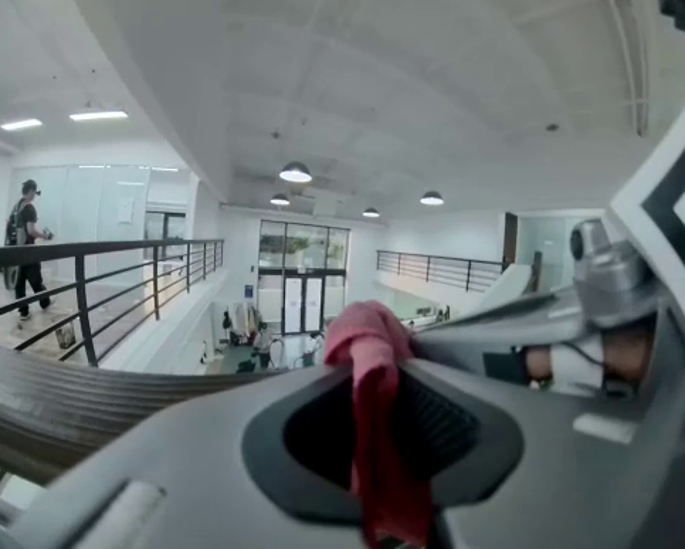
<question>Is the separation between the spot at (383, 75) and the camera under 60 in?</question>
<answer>Nope</answer>
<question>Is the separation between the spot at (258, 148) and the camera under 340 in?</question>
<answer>Yep</answer>
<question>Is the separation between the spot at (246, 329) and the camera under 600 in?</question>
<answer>Yep</answer>
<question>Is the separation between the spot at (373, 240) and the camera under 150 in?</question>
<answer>Nope</answer>
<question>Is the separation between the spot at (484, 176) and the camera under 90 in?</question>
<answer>Nope</answer>
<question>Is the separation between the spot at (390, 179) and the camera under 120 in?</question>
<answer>Nope</answer>
